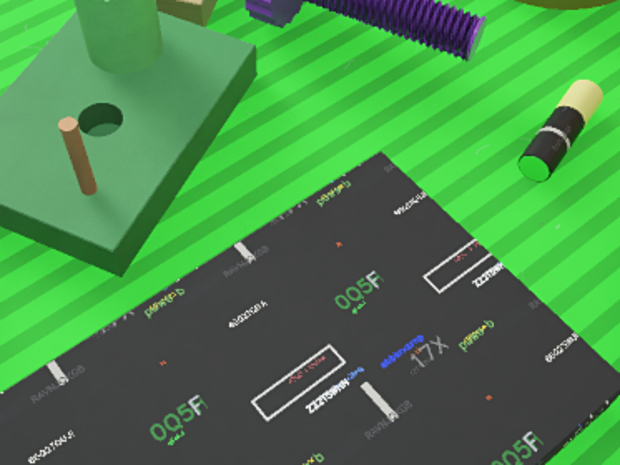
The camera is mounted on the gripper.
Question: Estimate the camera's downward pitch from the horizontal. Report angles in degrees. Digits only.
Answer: 56

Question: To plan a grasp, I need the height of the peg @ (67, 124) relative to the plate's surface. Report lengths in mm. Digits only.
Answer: 36

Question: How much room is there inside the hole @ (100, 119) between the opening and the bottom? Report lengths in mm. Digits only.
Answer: 12

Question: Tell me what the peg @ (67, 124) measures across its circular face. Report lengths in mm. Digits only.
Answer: 6

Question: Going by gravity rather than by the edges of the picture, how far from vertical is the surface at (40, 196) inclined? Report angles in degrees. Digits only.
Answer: 90

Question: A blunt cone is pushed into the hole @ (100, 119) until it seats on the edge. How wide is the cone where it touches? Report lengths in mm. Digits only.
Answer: 17

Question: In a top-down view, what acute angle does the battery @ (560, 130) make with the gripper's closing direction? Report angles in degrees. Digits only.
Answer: 54

